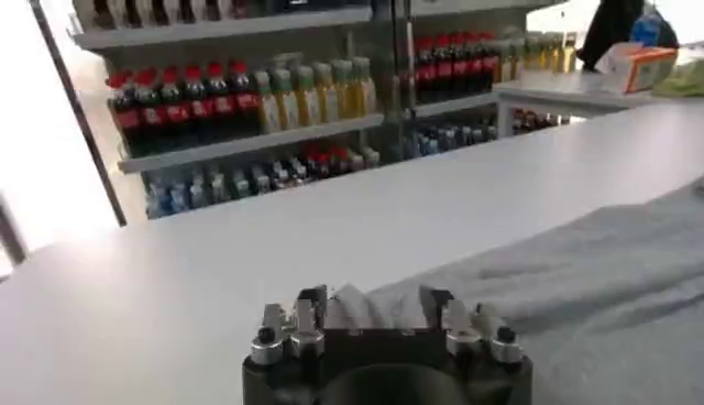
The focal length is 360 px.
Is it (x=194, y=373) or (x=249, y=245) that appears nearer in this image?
(x=194, y=373)

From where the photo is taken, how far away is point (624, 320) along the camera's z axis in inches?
9.36

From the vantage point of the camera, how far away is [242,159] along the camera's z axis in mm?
1462

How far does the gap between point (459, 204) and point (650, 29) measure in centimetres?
107.9

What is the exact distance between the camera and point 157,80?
113.7cm

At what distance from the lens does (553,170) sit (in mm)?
506

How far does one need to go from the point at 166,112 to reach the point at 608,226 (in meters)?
1.17

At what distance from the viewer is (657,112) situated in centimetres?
73.2

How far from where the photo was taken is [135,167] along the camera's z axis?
1114 millimetres

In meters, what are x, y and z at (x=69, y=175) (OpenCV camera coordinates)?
(-1.269, -0.141, 1.611)

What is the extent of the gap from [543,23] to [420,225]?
1.89m

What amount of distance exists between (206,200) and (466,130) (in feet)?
3.50

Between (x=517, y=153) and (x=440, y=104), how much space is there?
2.963ft

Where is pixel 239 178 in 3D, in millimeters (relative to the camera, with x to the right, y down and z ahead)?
(-417, -103, 1327)

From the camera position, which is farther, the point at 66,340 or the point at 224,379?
the point at 66,340

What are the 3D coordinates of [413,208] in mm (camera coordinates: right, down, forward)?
(72, 2, 439)

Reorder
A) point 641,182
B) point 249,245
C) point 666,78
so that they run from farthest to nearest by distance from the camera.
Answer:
point 666,78 → point 641,182 → point 249,245

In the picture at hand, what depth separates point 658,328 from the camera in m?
0.23

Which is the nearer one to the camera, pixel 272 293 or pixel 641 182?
pixel 272 293

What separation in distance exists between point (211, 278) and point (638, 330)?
339 millimetres

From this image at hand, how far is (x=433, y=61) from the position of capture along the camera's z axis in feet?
4.56

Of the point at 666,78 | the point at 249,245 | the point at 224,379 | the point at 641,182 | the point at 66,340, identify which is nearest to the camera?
the point at 224,379

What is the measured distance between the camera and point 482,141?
156.7 centimetres
